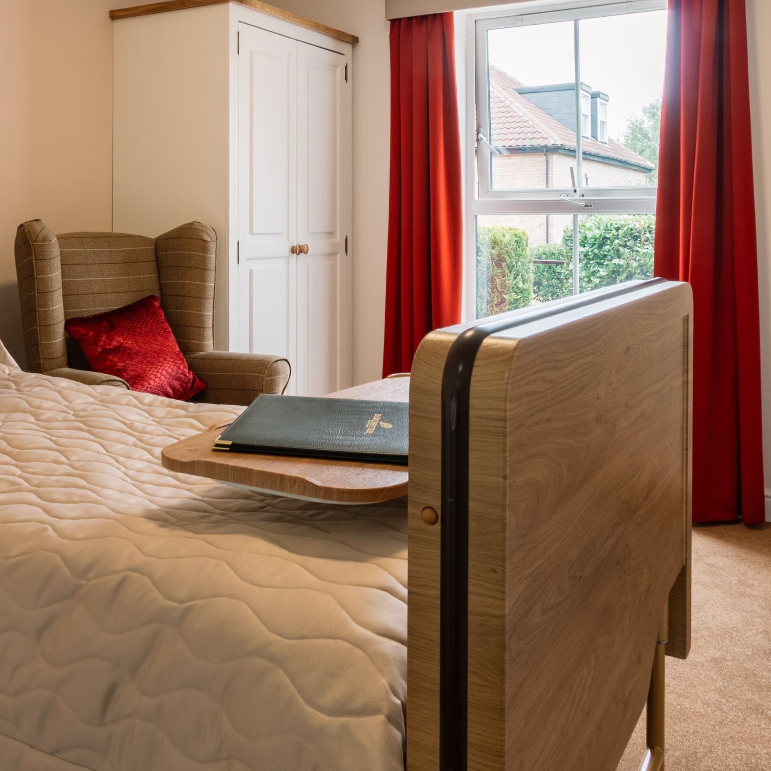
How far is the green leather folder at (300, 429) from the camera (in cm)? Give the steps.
Opposite edges: (224, 431), (408, 441)
True span ≈ 25.0 cm
Apparent span = √((408 − 224)² + (441 − 431)²) = 184 px
Focal length ≈ 930 px
Distance from the camera = focal length × true span / apparent span = 930 × 25.0 / 184 = 126.4 cm
